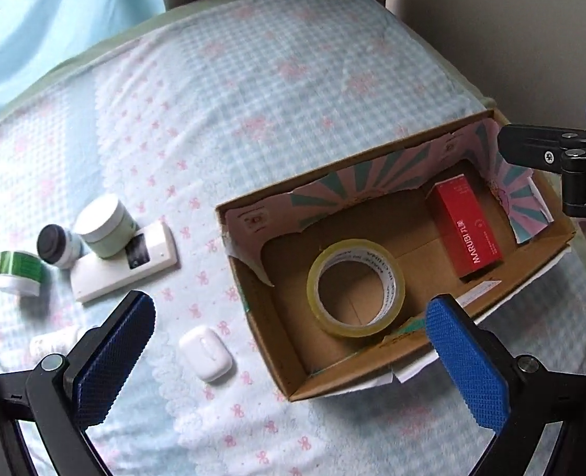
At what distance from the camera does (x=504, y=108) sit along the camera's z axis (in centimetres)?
54.4

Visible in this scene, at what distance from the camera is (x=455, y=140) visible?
30.6cm

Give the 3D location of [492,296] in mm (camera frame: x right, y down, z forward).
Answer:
(165, 53, 229)

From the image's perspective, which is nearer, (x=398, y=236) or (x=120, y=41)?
(x=398, y=236)

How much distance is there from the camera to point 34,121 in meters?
0.453

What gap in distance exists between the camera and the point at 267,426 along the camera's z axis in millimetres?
295

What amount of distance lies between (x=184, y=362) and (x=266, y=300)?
0.127 metres

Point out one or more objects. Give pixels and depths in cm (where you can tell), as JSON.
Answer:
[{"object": "open cardboard box", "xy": [281, 354]}, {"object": "blue checked cover", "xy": [266, 93], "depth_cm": 42.7}, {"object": "white bottle", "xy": [54, 344], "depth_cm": 28.6}, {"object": "black-lidded jar", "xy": [56, 246], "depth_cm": 32.7}, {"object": "green tin", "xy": [20, 271], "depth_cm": 30.9}, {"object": "yellow tape roll", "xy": [357, 294], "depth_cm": 33.4}]

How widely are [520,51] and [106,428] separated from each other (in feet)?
2.912

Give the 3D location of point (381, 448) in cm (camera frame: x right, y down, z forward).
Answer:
(8.9, 22.0, 27.3)

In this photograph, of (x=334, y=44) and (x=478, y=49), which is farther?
(x=478, y=49)

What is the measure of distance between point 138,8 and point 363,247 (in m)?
0.886

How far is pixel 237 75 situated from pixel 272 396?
44.1cm

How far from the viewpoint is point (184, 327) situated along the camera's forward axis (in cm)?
33.9

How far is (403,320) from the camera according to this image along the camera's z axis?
1.045 ft

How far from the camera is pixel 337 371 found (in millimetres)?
257

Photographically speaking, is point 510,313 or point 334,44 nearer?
point 510,313

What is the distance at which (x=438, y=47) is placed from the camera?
2.083ft
